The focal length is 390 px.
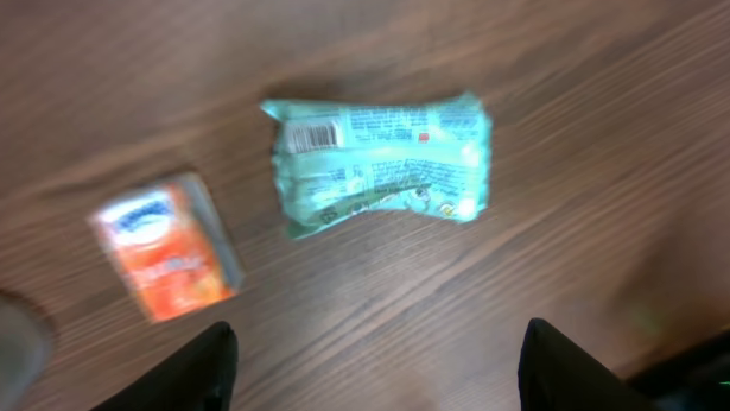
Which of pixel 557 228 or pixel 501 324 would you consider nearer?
pixel 557 228

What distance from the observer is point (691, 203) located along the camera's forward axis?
293 millimetres

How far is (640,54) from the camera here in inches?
9.64

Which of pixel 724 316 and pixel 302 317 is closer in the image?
pixel 302 317

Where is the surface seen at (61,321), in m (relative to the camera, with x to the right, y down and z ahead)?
(-0.193, 0.073, 0.242)

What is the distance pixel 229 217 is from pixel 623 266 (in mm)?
299

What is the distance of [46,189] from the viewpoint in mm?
214

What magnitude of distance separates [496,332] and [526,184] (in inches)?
4.79

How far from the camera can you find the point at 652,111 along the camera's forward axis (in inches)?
10.24

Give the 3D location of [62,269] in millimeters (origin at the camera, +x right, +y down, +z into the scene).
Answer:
(-183, 38, 231)

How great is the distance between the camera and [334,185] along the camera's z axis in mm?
219

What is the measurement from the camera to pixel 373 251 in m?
0.26

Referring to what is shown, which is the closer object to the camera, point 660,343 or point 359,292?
point 359,292

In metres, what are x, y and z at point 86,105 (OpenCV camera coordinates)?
(-0.148, -0.053, 0.204)

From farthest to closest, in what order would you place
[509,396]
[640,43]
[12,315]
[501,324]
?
1. [509,396]
2. [501,324]
3. [640,43]
4. [12,315]

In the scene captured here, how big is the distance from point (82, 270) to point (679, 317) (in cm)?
46.2

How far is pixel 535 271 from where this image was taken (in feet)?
0.95

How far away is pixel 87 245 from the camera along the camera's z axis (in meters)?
0.23

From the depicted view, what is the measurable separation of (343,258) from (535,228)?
0.460 ft

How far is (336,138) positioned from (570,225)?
0.19 m

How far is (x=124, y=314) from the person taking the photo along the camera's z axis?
0.811 ft

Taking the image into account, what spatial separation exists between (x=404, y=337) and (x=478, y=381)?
8.6cm

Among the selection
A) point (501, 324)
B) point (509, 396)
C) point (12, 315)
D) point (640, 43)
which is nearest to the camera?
point (12, 315)
